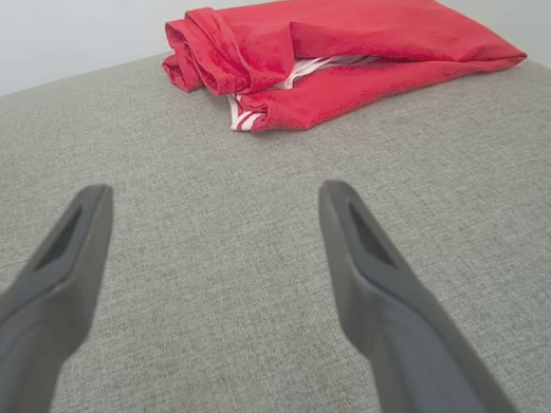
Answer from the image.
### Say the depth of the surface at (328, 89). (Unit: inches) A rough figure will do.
Roughly 12 inches from the viewpoint.

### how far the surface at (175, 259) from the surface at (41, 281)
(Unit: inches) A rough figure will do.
Around 6 inches.

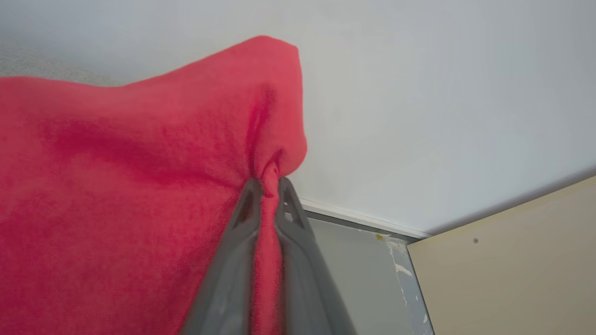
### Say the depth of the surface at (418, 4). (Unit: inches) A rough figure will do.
Roughly 12 inches from the viewpoint.

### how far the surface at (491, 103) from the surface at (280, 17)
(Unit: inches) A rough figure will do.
Around 14 inches.

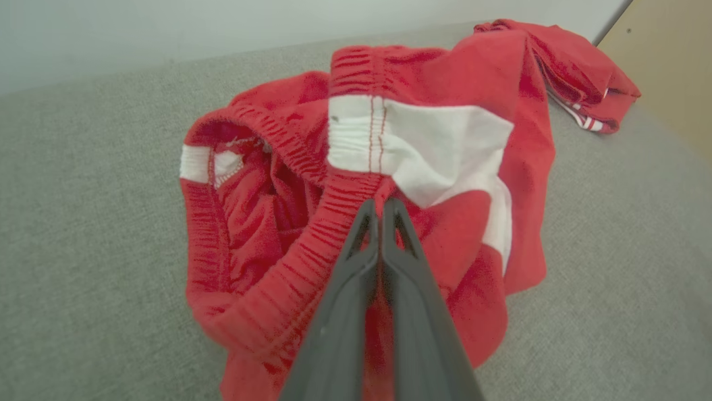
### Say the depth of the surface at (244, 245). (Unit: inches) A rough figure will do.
Roughly 6 inches from the viewpoint.

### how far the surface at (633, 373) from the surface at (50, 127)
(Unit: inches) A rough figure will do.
Around 15 inches.

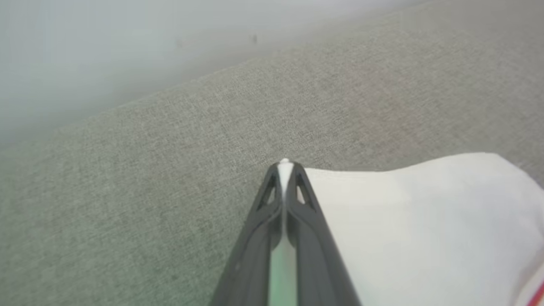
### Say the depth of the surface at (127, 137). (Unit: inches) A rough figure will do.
Roughly 6 inches from the viewpoint.

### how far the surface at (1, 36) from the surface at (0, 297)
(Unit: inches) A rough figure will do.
Around 8 inches.

